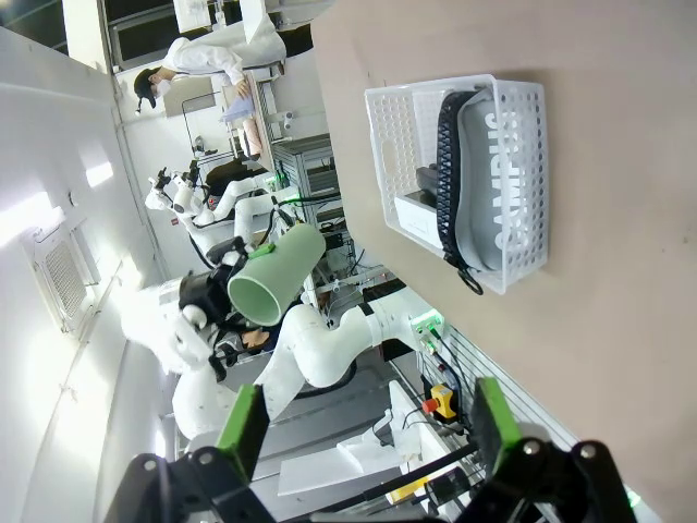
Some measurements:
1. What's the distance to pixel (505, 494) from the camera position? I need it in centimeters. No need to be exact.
8
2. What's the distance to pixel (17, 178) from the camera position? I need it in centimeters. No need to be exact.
191
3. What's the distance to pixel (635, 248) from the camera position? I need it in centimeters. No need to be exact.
28
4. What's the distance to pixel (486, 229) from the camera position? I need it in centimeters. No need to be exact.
40
